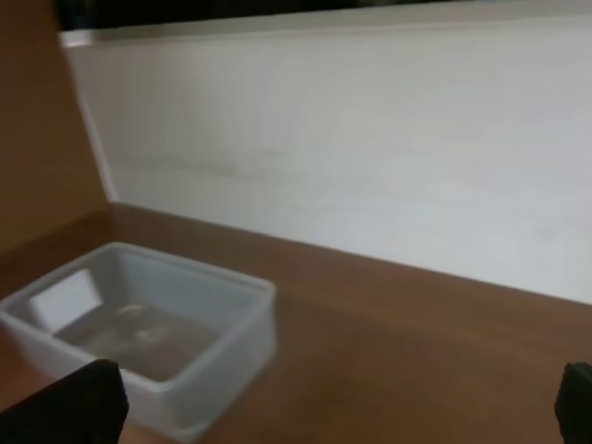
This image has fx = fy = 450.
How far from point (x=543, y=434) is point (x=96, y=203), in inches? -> roughly 41.0 inches
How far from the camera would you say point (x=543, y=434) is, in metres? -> The camera is 0.431 metres from point (x=543, y=434).
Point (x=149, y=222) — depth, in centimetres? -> About 101.4 centimetres from the camera.
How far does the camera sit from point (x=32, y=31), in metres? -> The depth is 0.949 metres.
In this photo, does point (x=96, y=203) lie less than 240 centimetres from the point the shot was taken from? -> Yes.
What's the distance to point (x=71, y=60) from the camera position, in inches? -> Maybe 39.8 inches.
